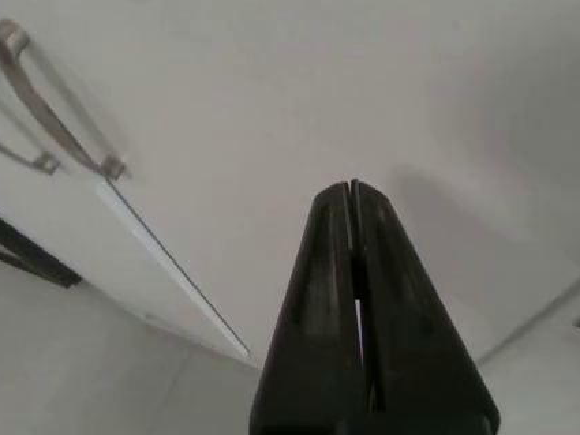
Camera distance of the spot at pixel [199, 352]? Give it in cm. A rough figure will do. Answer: 88cm
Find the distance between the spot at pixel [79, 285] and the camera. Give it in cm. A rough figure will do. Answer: 99cm
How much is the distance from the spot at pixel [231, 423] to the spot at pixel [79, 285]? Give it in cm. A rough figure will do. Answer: 45cm
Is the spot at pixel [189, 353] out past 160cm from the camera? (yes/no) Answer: no
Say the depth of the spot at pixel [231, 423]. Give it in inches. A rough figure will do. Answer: 32in
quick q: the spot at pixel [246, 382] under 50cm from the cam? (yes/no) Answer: no
